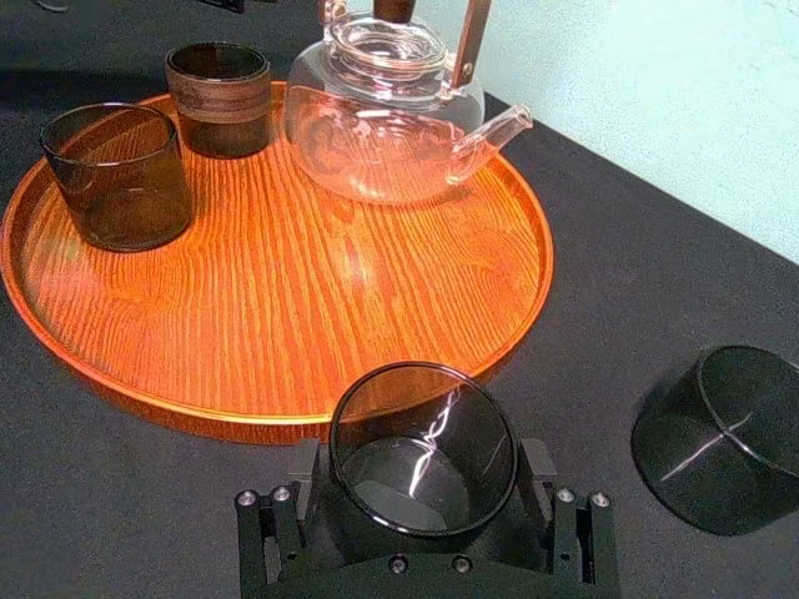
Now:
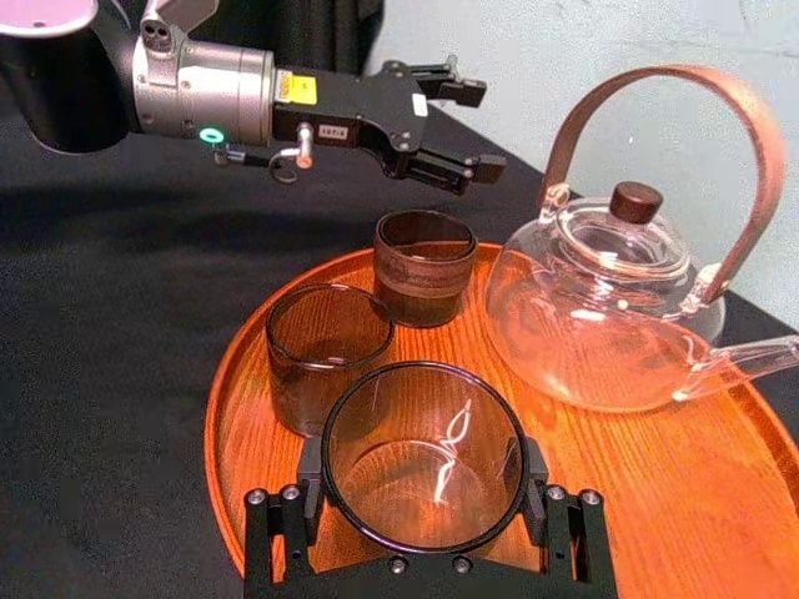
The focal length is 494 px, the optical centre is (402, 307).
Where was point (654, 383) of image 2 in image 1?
[431, 171]
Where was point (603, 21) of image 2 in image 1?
out of view
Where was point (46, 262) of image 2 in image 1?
out of view
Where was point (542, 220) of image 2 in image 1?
[326, 38]
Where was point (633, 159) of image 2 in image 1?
out of view
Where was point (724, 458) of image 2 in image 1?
[492, 229]
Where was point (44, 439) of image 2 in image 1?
out of view
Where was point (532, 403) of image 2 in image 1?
[334, 206]
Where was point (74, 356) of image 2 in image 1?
out of view
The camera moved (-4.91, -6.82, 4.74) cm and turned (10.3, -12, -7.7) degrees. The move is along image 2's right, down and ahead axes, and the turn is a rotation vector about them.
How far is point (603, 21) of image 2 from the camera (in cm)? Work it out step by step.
Match in image 1: out of view, so can't triangulate
Depth by eye ≈ 50.1 cm
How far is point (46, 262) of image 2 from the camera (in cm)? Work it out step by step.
Match in image 1: out of view, so can't triangulate
Depth by eye ≈ 37.8 cm
